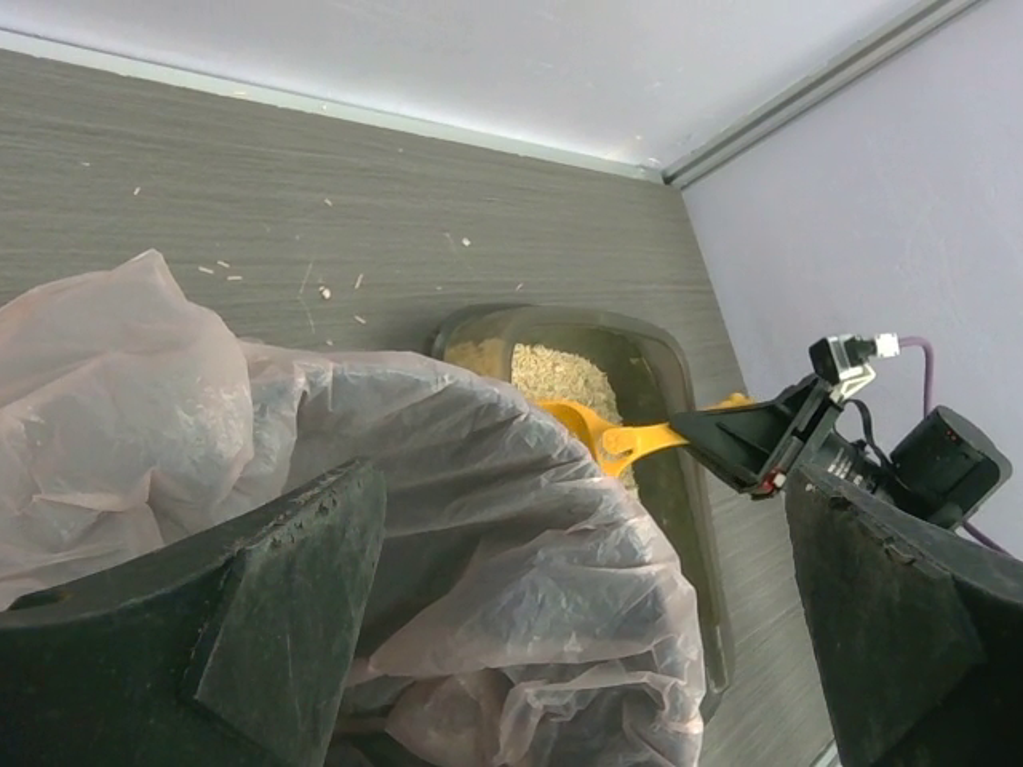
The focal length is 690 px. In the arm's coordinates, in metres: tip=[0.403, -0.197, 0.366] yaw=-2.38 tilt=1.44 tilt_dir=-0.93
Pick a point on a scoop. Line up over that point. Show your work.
Scoop: at (620, 443)
Going straight down, the gripper lands at: (155, 648)
Offset right in the picture ≈ 0.231 m
Offset up in the picture ≈ 0.153 m
Picture right, in the arm's axes = (cos(yaw), sin(yaw)) = (cos(-2.38), sin(-2.38)) = (-0.724, -0.690)
Picture up, in the arm's axes = (-sin(yaw), cos(yaw)) = (0.690, -0.724)
Move = offset right × picture right + offset up × picture up = 0.231 × (-0.724, -0.690) + 0.153 × (0.690, -0.724) = (-0.062, -0.270) m
Target = tip + move = (0.403, -0.197) + (-0.062, -0.270) = (0.341, -0.467) m
Distance to move = √((-0.062)² + (-0.270)²) = 0.277 m
Lined up before moving (within 0.02 m)? 0.277 ≥ 0.02, so no
